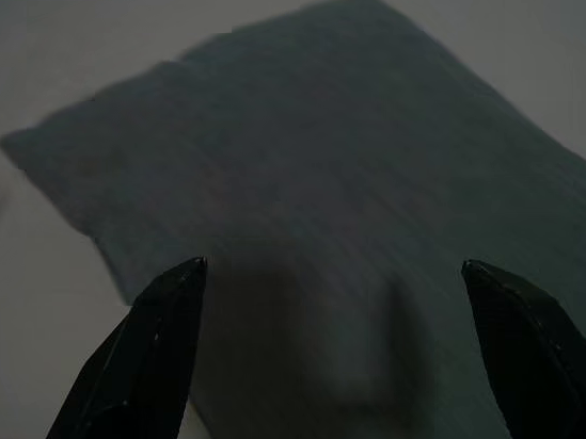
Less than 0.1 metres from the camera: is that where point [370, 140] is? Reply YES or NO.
NO.
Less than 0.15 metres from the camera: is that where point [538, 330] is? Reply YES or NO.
YES.
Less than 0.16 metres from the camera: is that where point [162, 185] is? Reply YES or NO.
NO.
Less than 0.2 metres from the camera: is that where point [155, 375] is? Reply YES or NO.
YES.
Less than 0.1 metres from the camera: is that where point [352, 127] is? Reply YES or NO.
NO.
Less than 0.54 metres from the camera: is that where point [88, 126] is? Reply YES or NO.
YES.
